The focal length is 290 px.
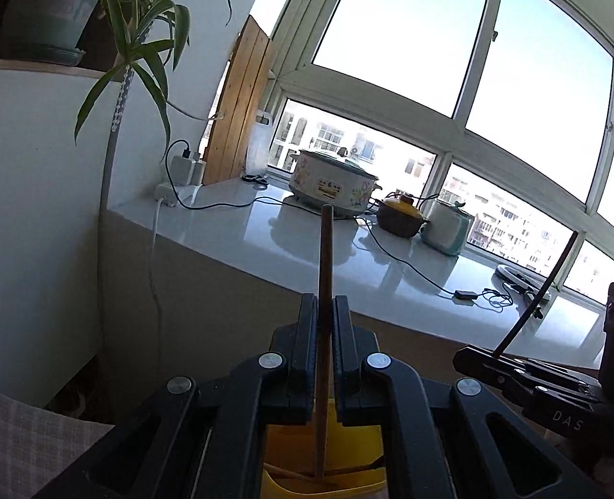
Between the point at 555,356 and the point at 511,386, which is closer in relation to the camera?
the point at 511,386

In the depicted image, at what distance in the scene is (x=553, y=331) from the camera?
1.777 ft

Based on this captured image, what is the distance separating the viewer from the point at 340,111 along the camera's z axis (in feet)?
3.203

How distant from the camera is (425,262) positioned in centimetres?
72.7

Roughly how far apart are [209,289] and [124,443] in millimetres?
369

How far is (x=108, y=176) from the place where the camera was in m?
0.371

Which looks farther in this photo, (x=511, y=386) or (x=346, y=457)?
(x=346, y=457)

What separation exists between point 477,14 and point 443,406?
54.88 inches

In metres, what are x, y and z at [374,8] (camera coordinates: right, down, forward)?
(0.247, -0.921, 0.823)

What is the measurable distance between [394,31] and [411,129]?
403mm

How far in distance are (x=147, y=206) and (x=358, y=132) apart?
2.721 ft

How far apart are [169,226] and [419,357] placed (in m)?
0.432

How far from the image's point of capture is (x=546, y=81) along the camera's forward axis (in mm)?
805

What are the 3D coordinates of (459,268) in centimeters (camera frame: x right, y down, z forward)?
(45.4, 6.3, 79.3)

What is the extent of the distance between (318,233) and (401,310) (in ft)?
0.941

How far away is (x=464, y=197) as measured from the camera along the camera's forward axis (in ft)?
3.453

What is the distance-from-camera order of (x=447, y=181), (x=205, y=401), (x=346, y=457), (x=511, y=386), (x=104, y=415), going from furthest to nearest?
(x=447, y=181) → (x=104, y=415) → (x=346, y=457) → (x=511, y=386) → (x=205, y=401)

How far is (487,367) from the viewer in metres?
0.155

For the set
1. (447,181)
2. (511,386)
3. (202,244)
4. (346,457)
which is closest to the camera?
(511,386)

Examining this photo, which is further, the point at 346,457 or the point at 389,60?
the point at 389,60

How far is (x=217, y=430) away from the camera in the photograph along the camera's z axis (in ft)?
0.173

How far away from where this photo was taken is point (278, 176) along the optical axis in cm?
108.3

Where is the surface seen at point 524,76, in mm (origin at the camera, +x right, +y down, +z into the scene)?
(921, -718, 823)
